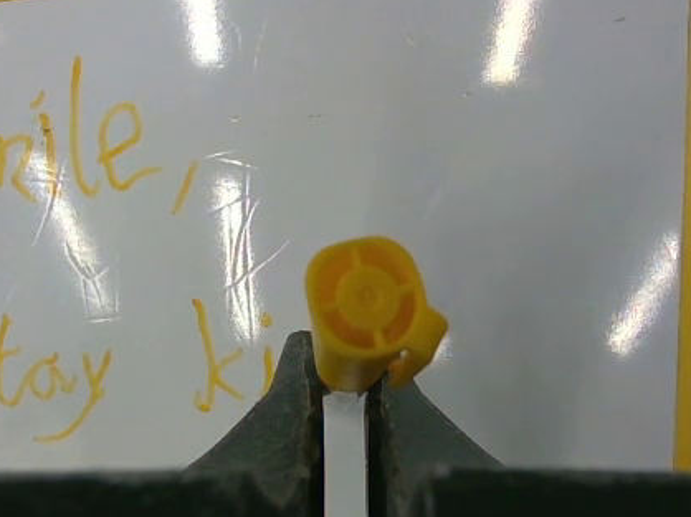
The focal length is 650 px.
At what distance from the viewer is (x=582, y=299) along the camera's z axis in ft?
0.635

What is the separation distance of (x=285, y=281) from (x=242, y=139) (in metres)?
0.048

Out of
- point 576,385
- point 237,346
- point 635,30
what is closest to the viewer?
point 635,30

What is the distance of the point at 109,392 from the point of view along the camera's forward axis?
242 mm

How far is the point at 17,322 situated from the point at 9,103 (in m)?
0.081

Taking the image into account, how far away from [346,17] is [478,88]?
0.147ft

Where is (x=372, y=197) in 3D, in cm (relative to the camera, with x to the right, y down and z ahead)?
(0.9, -1.9, 20.3)

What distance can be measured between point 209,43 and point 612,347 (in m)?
0.157

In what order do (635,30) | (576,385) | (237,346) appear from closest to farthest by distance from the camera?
(635,30) → (576,385) → (237,346)

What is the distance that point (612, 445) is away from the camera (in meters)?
0.201

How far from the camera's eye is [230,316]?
0.224 meters

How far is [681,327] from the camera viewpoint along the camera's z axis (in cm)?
18.9

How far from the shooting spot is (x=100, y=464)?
9.81 inches

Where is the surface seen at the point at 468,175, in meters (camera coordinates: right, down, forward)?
(0.037, -0.025, 0.195)

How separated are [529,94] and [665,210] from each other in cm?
5.1

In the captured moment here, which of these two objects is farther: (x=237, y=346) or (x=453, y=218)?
(x=237, y=346)

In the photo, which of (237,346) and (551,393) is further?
(237,346)

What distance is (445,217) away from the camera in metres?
0.199

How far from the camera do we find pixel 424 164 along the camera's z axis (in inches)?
7.76

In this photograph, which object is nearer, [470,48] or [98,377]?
[470,48]

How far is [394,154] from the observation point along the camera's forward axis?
0.652ft

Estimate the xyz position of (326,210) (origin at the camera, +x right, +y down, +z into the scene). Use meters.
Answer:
(-0.006, -0.015, 0.208)

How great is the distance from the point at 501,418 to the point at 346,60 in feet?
0.404
